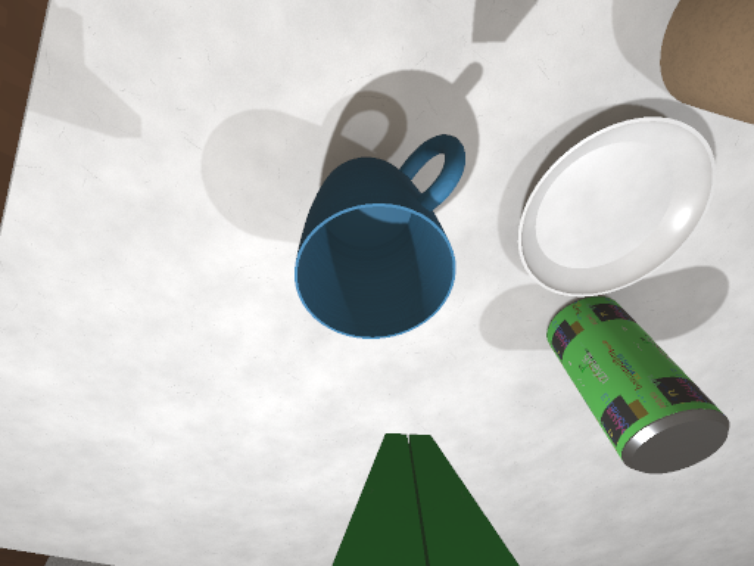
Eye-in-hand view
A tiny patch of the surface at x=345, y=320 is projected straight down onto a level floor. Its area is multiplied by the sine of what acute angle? 1°
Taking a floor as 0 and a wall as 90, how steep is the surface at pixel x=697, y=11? 88°
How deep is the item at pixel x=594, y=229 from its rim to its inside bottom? 1.3 centimetres
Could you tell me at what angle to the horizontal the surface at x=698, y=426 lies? 2°
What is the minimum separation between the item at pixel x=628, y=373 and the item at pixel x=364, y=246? 15.1 centimetres
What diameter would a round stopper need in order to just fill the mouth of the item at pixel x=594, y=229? 12.8 centimetres
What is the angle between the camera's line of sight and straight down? 35°
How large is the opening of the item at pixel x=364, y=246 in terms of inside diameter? 7.6 centimetres
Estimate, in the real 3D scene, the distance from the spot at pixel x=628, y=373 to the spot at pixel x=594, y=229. 10.4 centimetres
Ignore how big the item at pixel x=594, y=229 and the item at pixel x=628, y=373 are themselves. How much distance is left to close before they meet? 1.2 centimetres
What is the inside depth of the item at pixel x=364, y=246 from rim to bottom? 8.8 centimetres
